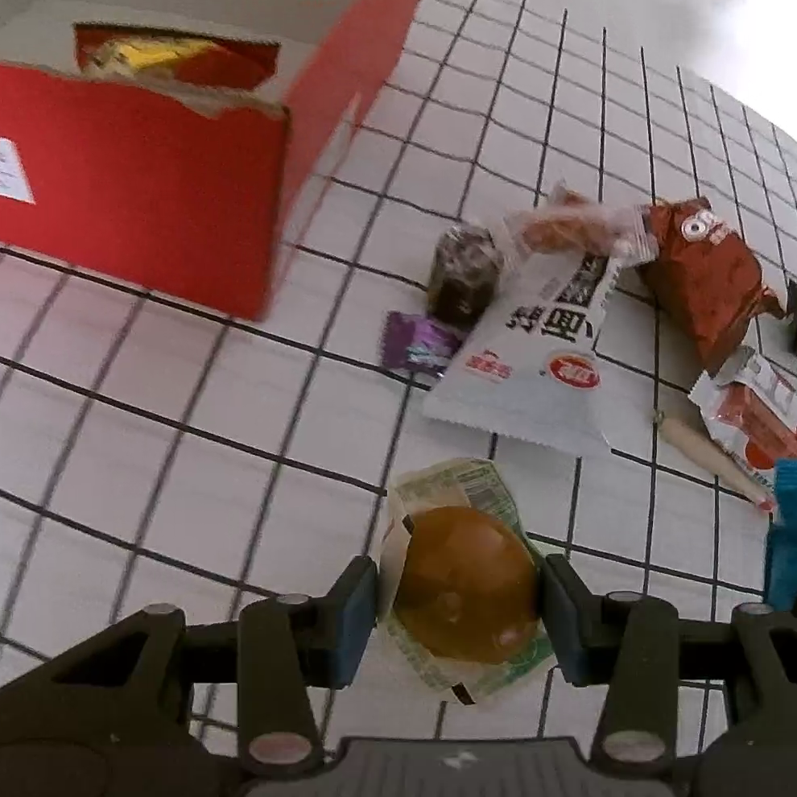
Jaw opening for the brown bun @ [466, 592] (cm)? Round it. 3
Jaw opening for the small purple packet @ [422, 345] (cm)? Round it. 3
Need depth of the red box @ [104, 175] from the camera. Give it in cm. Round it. 15
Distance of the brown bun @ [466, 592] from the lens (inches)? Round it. 5
